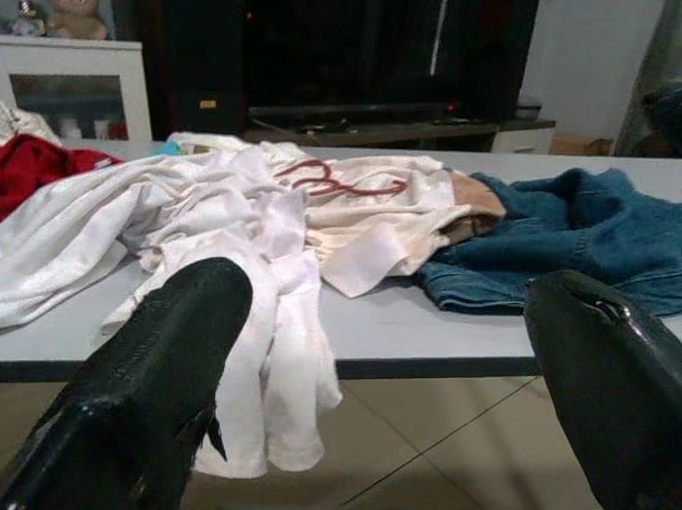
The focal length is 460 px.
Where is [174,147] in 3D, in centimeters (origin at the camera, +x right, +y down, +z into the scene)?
(-25.2, -16.4, 68.3)

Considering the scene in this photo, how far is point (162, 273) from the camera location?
358 mm

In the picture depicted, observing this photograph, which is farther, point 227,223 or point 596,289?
point 227,223

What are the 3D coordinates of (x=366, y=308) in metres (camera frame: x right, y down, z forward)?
(0.020, 0.042, 0.356)

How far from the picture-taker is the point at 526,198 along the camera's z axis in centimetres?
55.3

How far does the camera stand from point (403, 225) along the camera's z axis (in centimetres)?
43.3

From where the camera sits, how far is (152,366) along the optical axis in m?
0.064

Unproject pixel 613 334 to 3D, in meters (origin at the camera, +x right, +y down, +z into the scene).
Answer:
(0.043, 0.013, 0.071)

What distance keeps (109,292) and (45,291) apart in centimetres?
4.3

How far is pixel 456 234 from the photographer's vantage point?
0.416 meters

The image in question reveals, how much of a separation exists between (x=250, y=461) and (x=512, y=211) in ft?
1.297

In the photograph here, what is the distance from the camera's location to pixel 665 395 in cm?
6.0

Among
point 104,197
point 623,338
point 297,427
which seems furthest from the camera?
point 104,197

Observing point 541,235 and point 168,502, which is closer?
point 168,502

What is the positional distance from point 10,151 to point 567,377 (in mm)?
567

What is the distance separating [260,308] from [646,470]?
0.861 feet

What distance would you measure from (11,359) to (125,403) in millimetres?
287

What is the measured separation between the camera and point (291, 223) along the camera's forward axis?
1.372ft

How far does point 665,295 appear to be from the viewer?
0.362 meters

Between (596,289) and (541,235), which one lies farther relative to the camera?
(541,235)

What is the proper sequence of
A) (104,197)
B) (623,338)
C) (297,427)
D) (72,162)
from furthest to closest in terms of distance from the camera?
(72,162), (104,197), (297,427), (623,338)

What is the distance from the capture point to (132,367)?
0.204ft

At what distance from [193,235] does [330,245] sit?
0.416ft
